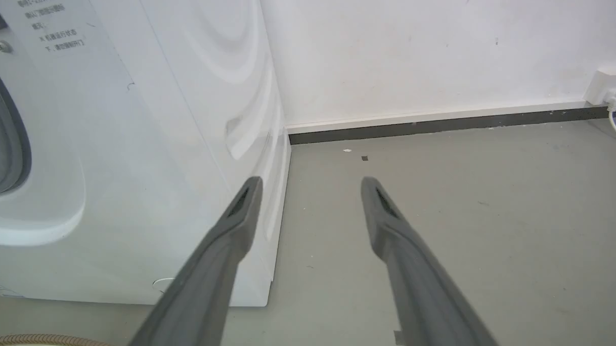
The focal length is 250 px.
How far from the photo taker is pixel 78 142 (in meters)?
0.200

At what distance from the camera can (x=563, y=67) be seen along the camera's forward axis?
0.623 m

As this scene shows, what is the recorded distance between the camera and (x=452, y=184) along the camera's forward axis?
0.608 meters

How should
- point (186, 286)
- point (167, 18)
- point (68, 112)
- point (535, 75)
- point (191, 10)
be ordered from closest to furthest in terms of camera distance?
point (186, 286), point (68, 112), point (167, 18), point (191, 10), point (535, 75)

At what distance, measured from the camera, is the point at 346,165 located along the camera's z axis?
715mm

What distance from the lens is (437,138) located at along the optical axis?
0.743 metres

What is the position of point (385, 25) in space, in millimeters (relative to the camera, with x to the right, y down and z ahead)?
(184, -352, 582)

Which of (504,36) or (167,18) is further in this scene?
(504,36)

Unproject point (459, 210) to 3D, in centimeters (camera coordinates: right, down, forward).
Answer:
(33.8, 8.4, 55.1)

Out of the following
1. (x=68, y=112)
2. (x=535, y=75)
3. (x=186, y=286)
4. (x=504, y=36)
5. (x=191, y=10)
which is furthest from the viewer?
(x=535, y=75)

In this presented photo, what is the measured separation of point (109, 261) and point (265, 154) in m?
0.297

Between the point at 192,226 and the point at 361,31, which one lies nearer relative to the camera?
the point at 192,226

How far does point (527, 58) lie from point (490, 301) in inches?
23.96

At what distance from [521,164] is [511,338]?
0.443 meters

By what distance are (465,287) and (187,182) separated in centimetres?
47.9

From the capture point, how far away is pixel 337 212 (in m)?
0.594

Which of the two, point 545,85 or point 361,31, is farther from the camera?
point 545,85

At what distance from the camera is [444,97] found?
2.268 ft

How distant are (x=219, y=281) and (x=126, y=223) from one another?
274 millimetres

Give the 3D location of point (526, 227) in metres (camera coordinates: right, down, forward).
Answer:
(0.448, 0.112, 0.497)

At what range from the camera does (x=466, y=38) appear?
0.591 metres

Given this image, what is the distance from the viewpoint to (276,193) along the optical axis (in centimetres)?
56.6

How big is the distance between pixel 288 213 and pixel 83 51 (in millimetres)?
501
